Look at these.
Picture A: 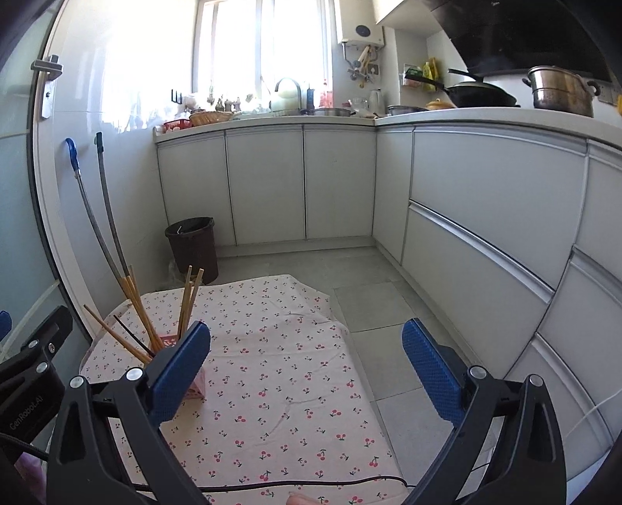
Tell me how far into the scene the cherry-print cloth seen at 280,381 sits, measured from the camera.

about 376 mm

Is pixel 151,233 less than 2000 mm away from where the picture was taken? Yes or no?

yes

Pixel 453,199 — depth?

about 666 mm

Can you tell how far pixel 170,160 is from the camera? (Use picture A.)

about 1066 mm

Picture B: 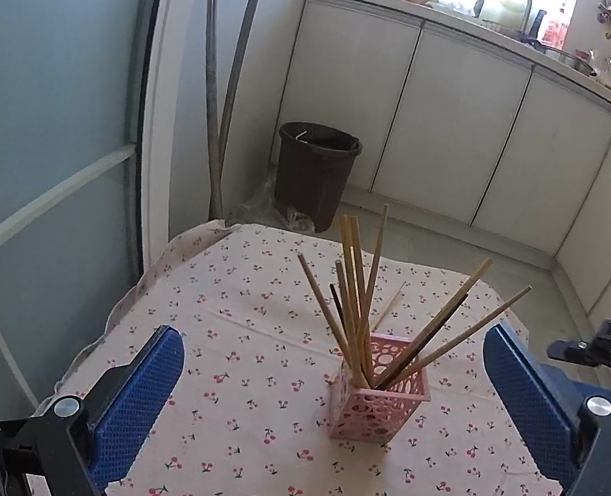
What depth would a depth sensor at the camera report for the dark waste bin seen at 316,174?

about 1055 mm

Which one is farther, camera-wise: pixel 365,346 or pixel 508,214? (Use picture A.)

pixel 365,346

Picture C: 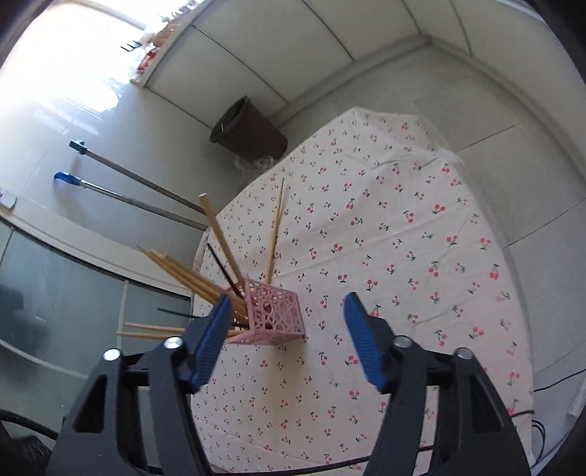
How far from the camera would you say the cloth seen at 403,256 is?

about 248 mm

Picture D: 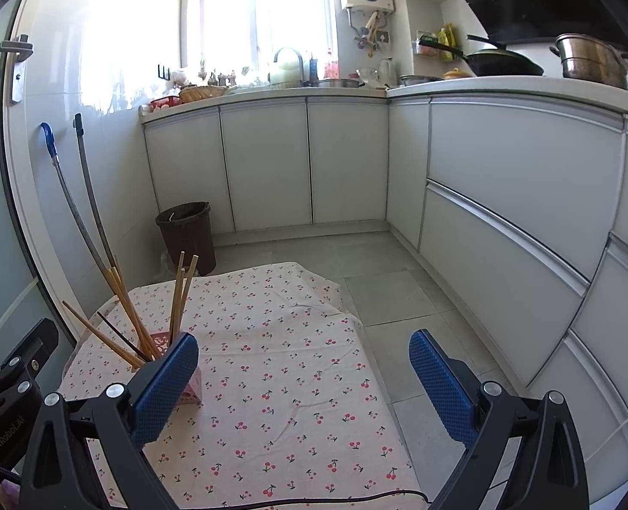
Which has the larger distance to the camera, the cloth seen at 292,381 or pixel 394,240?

pixel 394,240

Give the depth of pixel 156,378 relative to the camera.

about 72 mm

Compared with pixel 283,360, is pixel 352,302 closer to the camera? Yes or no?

no

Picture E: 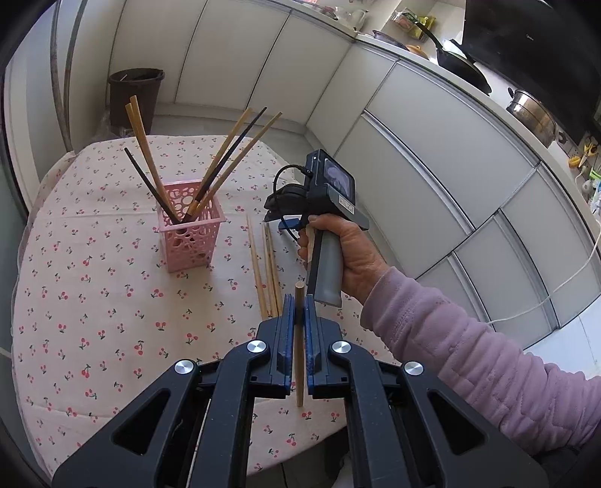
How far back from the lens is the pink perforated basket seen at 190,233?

about 240 mm

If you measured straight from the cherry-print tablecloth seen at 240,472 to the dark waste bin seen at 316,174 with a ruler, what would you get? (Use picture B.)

about 868 mm

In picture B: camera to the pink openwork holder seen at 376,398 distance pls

about 310 mm

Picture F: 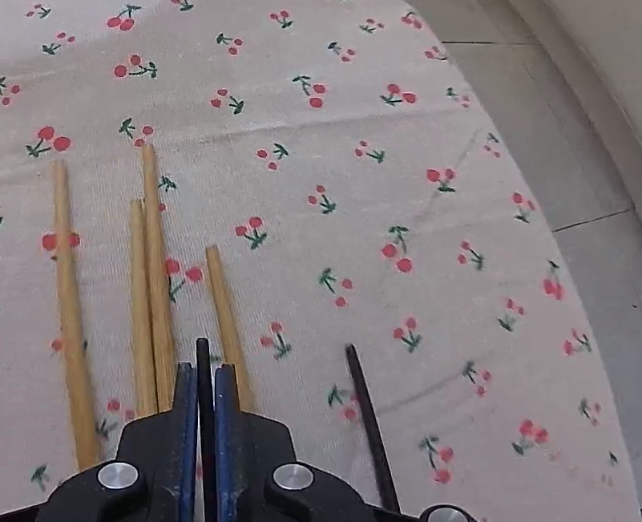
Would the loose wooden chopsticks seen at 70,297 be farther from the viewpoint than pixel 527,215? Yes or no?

no

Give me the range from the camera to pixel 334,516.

about 73 mm

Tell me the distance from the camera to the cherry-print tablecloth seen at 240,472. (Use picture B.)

about 304 mm

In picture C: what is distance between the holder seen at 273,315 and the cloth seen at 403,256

about 176 mm

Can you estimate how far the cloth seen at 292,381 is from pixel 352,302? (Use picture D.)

about 599 mm

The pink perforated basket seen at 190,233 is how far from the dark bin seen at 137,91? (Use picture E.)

about 814 mm

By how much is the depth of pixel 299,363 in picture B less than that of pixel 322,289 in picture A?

655 mm

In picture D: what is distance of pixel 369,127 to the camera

about 1155 mm

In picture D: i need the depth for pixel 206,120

about 1032 mm

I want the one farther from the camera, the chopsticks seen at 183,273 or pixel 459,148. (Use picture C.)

pixel 459,148

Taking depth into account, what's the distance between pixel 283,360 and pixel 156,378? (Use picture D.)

about 368 mm

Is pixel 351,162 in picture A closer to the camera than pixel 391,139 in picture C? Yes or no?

no

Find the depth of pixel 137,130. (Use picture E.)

about 183 mm

